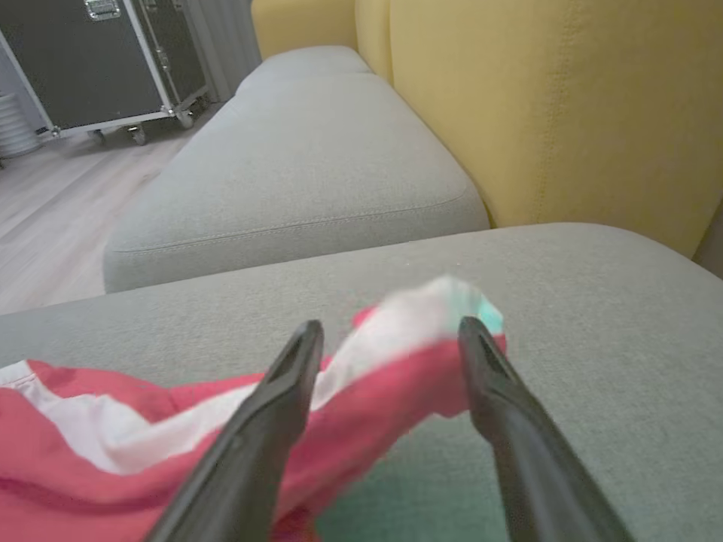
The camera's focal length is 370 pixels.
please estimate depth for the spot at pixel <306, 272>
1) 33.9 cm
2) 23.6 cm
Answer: 1
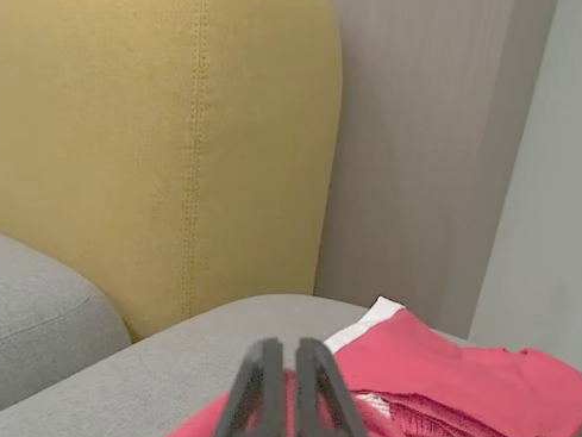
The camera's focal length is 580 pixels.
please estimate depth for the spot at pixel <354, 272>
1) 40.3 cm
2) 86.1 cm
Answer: 2
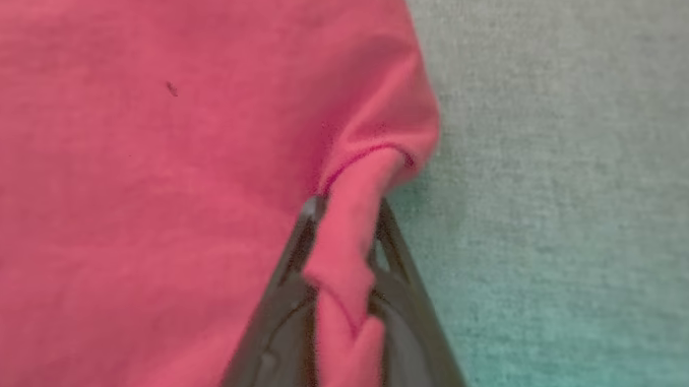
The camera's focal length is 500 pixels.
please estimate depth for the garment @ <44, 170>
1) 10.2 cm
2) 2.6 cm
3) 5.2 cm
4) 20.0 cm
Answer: 1
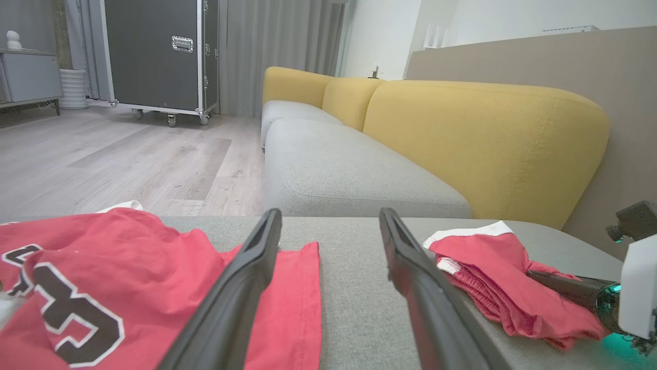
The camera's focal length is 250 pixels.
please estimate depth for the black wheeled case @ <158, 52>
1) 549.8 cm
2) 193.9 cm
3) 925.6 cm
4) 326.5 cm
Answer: 2
